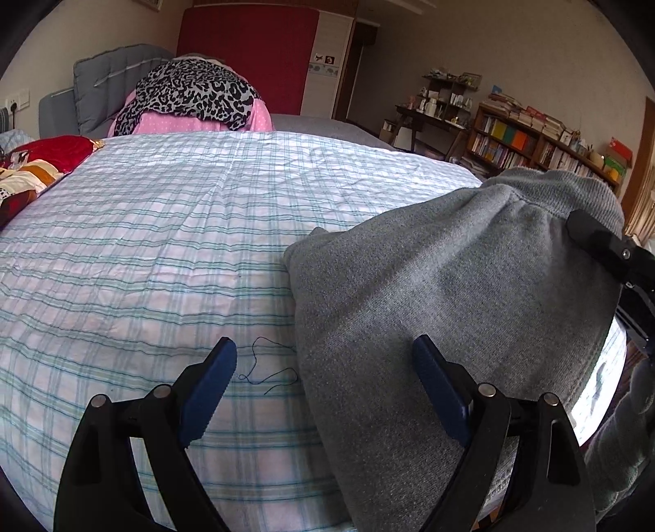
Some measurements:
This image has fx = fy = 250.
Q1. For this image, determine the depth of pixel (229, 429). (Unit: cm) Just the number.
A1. 11.8

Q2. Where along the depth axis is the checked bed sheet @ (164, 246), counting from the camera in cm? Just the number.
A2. 24.6

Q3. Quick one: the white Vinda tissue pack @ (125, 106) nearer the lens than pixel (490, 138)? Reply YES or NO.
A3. Not in the image.

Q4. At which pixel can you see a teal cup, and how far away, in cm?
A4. Not in this picture.

